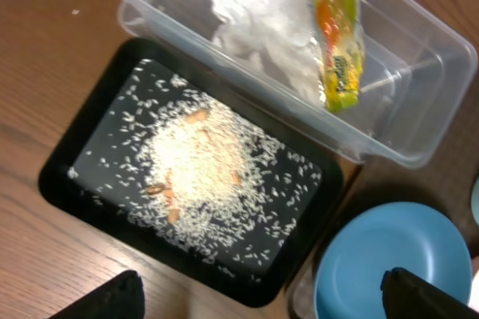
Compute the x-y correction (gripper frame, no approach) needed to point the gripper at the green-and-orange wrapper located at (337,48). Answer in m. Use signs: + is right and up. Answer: (0.080, 0.046)
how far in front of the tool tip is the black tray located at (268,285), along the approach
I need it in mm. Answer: 210
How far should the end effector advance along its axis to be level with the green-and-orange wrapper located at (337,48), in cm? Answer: 28.2
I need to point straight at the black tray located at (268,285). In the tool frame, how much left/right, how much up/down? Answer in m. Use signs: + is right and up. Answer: (0.009, -0.212)
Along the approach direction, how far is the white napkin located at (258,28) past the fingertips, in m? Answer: 0.297
